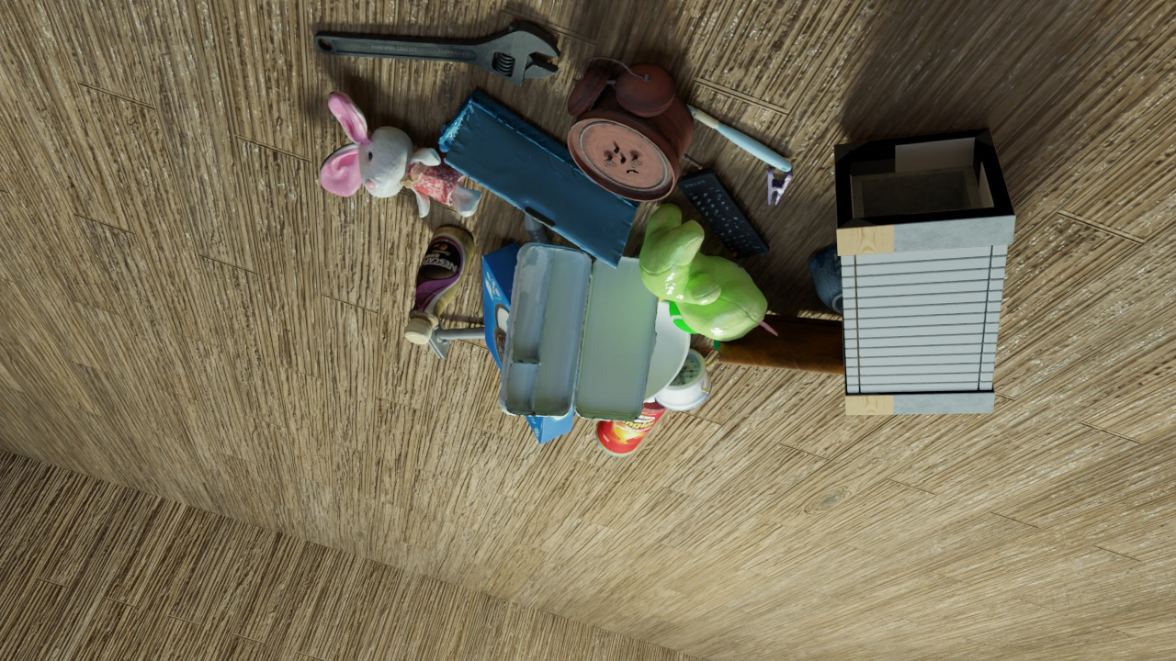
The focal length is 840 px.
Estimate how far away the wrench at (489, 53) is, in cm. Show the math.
Opposite edges: (323, 53), (555, 40)
True span parallel to the image plane ≈ 23.8 cm
Span in the image = √((555 - 323)² + (53 - 40)²) = 232 px
Distance = focal length · true span / span in the image = 840 · 23.8 / 232 = 86.2 cm
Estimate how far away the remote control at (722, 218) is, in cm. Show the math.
Opposite edges: (690, 172), (753, 256)
True span parallel to the image plane ≈ 12.1 cm
Span in the image = √((753 - 690)² + (256 - 172)²) = 105 px
Distance = focal length · true span / span in the image = 840 · 12.1 / 105 = 96.8 cm
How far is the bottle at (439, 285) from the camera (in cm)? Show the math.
Opposite edges: (461, 227), (409, 341)
True span parallel to the image plane ≈ 16.5 cm
Span in the image = √((461 - 409)² + (341 - 227)²) = 125 px
Distance = focal length · true span / span in the image = 840 · 16.5 / 125 = 110.9 cm
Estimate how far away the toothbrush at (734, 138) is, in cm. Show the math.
Opposite edges: (688, 108), (791, 170)
True span parallel to the image plane ≈ 12.3 cm
Span in the image = √((791 - 688)² + (170 - 108)²) = 120 px
Distance = focal length · true span / span in the image = 840 · 12.3 / 120 = 86.1 cm
